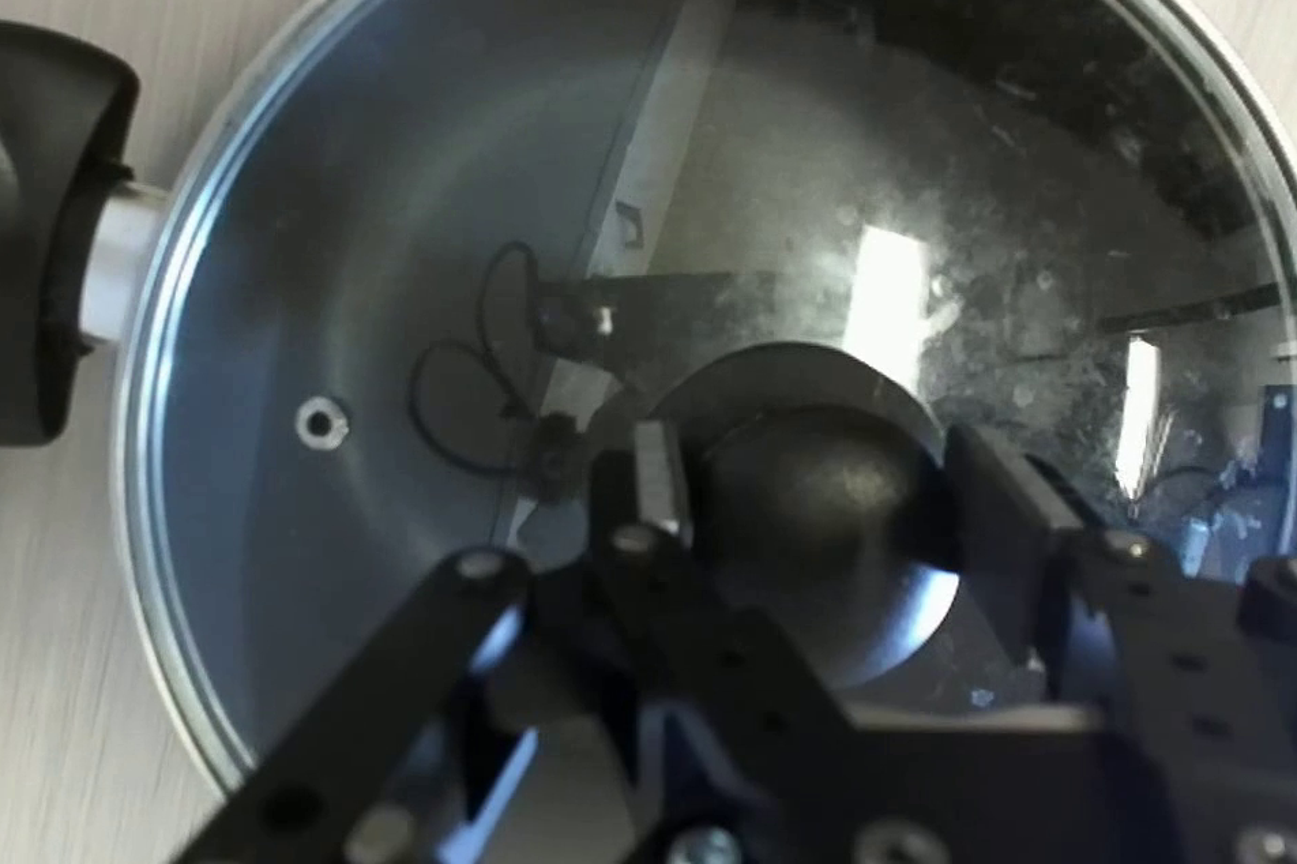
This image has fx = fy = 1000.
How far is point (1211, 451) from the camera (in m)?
0.21
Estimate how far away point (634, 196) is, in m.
0.20
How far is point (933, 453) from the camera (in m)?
0.17
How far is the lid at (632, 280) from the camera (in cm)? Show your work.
Physical size ≈ 23.3 cm
Opposite edges: (127, 385), (1282, 147)
Size in pixels = √((1282 - 127)² + (385 - 147)²) = 1179 px
Depth = focal length × physical size / size in pixels = 1000 × 23.3 / 1179 = 19.8 cm
